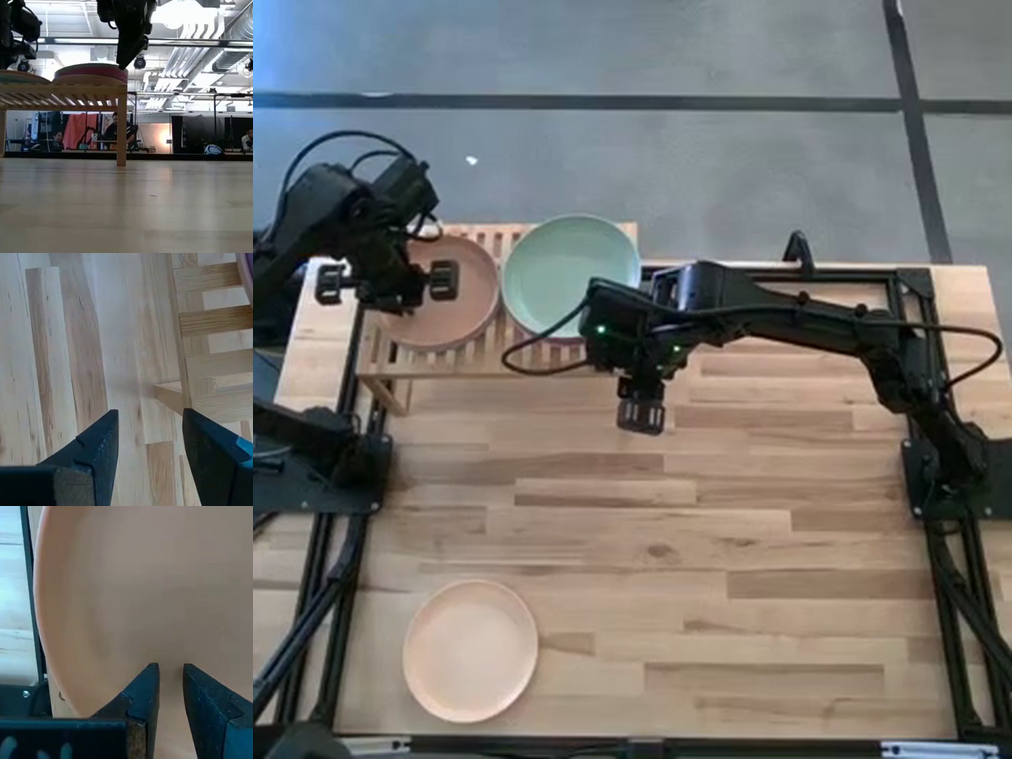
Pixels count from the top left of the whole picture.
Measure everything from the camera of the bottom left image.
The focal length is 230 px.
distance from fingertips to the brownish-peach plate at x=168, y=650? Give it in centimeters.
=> Something like 1.2 cm.
